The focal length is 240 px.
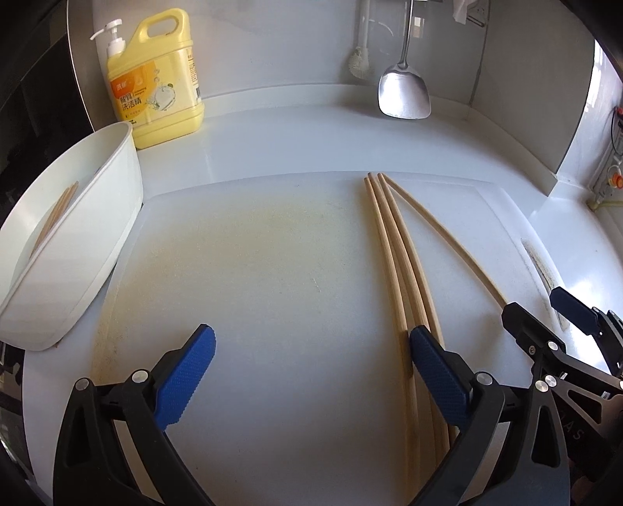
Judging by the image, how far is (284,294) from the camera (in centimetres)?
13.0

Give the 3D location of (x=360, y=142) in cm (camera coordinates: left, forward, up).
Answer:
(-5.8, 25.6, 14.0)

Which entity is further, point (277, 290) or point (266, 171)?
point (266, 171)

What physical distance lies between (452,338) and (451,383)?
57 mm

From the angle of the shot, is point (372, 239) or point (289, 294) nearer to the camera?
point (289, 294)

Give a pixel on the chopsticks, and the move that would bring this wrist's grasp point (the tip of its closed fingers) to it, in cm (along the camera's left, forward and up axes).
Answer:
(397, 249), offset (-5.4, 1.3, 4.1)

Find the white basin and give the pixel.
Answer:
(78, 249)

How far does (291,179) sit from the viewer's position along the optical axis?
0.193 metres

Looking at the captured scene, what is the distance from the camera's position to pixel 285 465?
77mm

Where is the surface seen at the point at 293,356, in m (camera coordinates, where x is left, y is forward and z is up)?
(0.009, 0.110, -0.047)

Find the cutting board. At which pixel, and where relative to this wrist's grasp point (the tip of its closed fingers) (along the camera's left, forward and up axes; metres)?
[253, 273], offset (0.034, 0.008, 0.027)

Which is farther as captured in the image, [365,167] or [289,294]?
[365,167]

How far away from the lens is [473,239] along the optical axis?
156 mm

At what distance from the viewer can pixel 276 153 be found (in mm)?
237

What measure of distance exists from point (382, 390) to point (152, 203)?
0.231 m

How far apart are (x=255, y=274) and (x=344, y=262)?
2.12 inches

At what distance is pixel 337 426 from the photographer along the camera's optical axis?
0.293ft

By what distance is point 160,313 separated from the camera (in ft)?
0.396

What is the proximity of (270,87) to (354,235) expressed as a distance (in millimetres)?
334

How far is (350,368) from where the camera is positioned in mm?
106
